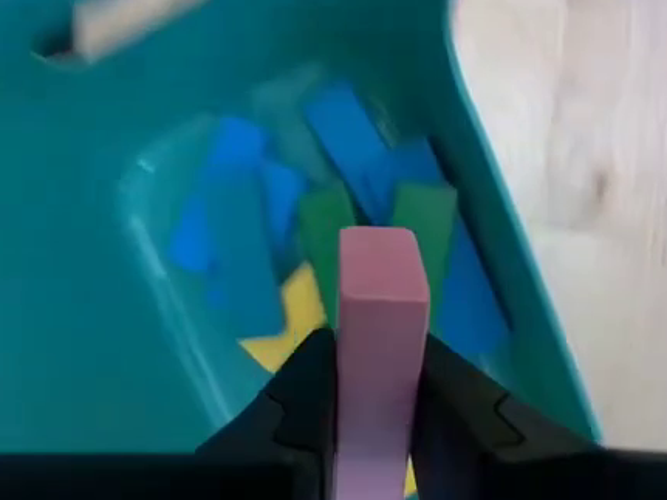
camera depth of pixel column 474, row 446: 6.2 centimeters
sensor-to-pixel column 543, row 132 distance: 22.8 centimeters
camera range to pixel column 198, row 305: 25.6 centimeters
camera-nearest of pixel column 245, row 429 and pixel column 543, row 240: pixel column 245, row 429
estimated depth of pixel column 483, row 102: 23.0 centimeters
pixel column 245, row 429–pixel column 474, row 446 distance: 2.9 centimeters
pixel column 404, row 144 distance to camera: 23.1 centimeters
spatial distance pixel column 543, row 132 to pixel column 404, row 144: 6.2 centimeters
